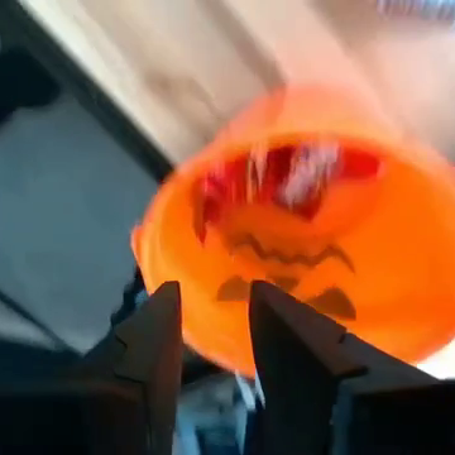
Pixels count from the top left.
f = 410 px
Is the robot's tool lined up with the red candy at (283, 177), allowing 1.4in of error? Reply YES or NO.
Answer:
NO.
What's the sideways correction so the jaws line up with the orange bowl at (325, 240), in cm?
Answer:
right: 8.4
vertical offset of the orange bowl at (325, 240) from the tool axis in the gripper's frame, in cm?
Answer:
down: 4.7
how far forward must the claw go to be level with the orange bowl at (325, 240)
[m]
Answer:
0.155
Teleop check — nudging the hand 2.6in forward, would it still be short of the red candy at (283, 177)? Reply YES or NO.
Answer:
YES.
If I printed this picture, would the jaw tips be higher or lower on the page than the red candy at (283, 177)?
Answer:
Lower.
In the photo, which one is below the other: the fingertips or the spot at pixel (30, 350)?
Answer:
The spot at pixel (30, 350).
